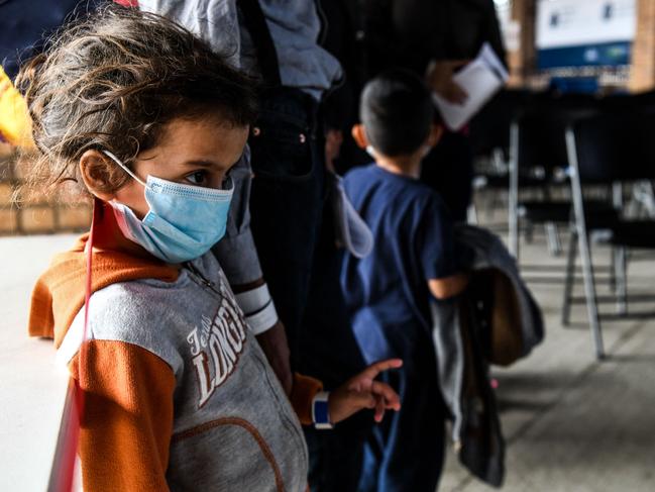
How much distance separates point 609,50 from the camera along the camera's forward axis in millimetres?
9797

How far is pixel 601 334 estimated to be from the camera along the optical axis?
2986mm

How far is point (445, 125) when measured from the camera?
2.16 meters

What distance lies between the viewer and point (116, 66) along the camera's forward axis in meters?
0.68

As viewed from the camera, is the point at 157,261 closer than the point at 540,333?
Yes

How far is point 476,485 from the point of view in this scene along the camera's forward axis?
1905 millimetres

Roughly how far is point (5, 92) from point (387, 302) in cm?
99

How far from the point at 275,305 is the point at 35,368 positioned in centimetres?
45

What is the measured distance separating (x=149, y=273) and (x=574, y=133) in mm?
2720

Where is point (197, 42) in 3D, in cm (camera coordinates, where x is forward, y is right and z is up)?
(77, -15, 23)

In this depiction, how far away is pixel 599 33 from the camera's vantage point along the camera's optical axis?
9828 millimetres

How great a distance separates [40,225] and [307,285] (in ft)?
3.94

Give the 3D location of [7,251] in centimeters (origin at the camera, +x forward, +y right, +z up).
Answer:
(117, -55, -1)

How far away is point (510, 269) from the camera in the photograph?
1.61 meters

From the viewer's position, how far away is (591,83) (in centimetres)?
962

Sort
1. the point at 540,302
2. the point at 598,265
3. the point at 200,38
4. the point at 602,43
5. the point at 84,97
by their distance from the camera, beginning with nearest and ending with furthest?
the point at 84,97 → the point at 200,38 → the point at 540,302 → the point at 598,265 → the point at 602,43

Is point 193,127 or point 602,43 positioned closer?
point 193,127

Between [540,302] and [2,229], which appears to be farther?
[540,302]

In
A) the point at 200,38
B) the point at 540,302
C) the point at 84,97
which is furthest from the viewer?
the point at 540,302

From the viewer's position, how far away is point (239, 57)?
37.2 inches

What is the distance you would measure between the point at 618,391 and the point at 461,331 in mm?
1203

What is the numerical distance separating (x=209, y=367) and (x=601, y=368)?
7.70 feet

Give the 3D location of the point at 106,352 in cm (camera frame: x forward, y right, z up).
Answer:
(60, -20, -9)
